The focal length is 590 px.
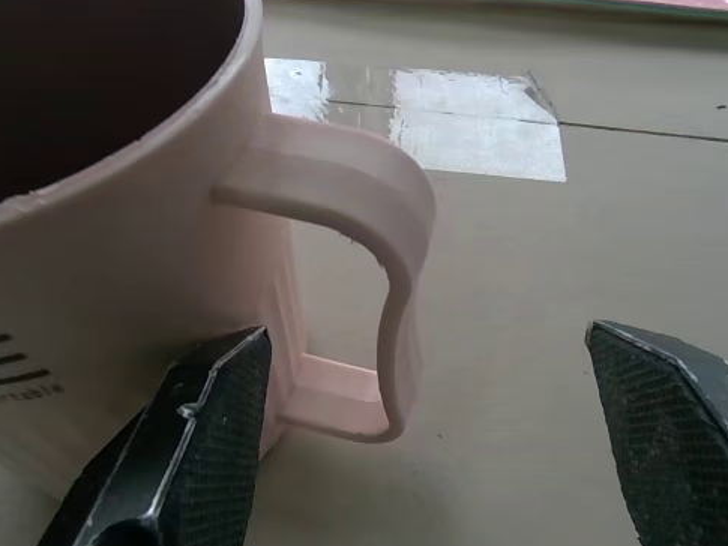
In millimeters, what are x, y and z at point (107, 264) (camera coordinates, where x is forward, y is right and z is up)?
(70, -30, 1)

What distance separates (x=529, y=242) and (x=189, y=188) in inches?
4.82

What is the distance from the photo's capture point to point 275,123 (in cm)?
8.5

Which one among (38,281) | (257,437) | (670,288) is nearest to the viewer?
(38,281)

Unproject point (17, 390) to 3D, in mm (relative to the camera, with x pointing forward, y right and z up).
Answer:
(78, -46, -16)

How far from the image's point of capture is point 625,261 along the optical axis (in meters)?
0.168

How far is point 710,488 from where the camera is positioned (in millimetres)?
65

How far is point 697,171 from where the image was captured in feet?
0.634

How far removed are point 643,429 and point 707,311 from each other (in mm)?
92

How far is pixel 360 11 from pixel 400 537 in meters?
0.214

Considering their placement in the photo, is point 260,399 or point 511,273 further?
point 511,273

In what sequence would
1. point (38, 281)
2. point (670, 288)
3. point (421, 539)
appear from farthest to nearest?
point (670, 288)
point (421, 539)
point (38, 281)

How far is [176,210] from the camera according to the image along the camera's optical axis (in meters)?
0.074

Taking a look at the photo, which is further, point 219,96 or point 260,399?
point 260,399

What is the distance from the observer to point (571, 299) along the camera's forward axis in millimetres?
158

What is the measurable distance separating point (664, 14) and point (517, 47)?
73 mm

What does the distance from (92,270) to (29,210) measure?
11 mm

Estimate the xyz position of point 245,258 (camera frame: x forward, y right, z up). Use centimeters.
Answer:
(8.9, -1.8, 0.2)

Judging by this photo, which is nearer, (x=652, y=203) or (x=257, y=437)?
(x=257, y=437)

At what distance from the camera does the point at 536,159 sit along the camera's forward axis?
19.8 cm

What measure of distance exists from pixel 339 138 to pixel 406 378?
0.050 m

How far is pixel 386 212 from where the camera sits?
81 mm

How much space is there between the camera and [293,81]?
0.739ft
